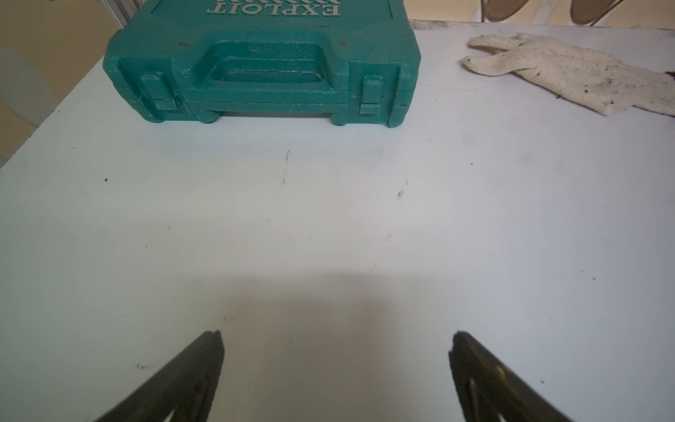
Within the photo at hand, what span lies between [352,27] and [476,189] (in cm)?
16.6

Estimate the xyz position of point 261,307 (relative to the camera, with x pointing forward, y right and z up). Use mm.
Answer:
(148, -47, -57)

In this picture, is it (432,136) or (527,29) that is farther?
(527,29)

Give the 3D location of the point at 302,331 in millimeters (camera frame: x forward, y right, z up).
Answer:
(141, -21, -68)

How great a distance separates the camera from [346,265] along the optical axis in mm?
160

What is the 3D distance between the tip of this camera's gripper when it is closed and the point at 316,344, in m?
0.05

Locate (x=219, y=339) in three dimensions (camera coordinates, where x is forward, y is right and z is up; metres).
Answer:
(0.095, -0.048, -0.049)

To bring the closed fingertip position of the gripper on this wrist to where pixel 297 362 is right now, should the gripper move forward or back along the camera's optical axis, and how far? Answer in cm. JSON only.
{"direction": "forward", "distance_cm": 3.9}

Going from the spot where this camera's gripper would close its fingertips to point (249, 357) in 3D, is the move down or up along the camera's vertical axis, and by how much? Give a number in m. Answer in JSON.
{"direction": "down", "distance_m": 0.029}

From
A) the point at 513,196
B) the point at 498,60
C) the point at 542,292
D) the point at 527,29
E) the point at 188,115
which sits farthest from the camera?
the point at 527,29

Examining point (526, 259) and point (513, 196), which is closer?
point (526, 259)

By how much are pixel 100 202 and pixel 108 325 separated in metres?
0.10

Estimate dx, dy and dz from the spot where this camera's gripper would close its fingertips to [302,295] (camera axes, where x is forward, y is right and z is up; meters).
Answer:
(0.056, -0.022, 0.000)

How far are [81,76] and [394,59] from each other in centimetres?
32.2

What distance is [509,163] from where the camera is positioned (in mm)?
203

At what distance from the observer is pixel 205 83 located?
0.19m

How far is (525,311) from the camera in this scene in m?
0.15

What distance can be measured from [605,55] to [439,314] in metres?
0.35

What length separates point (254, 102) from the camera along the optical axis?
0.628 ft

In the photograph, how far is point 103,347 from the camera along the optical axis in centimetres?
13.7

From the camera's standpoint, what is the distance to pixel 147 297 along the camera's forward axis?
0.15m

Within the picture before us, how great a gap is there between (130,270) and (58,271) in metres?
0.05

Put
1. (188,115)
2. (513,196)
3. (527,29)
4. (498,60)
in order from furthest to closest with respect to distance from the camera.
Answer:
(527,29), (498,60), (188,115), (513,196)

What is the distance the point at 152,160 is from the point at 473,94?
0.32m

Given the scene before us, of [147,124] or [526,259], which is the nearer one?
[526,259]

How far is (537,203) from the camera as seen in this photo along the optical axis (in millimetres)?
183

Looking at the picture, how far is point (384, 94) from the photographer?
0.20 m
